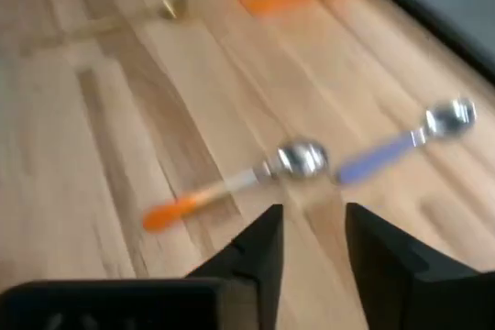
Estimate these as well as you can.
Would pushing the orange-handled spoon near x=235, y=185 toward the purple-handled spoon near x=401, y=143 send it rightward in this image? yes
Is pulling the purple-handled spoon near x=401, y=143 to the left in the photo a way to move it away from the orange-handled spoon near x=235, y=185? no
